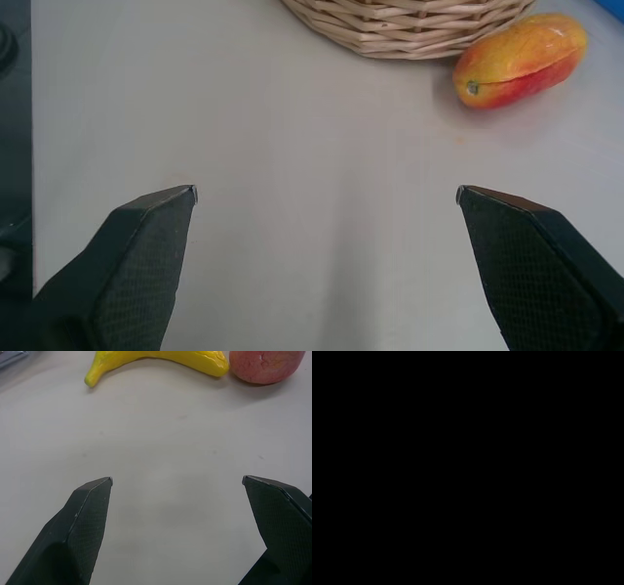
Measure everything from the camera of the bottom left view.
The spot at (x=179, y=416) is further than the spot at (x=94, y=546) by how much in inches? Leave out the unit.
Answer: 4.4
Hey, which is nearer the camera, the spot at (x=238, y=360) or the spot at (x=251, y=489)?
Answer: spot at (x=251, y=489)
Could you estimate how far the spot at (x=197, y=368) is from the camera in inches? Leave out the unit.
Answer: 8.4
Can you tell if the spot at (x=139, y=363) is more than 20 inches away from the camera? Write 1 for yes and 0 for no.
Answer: 0
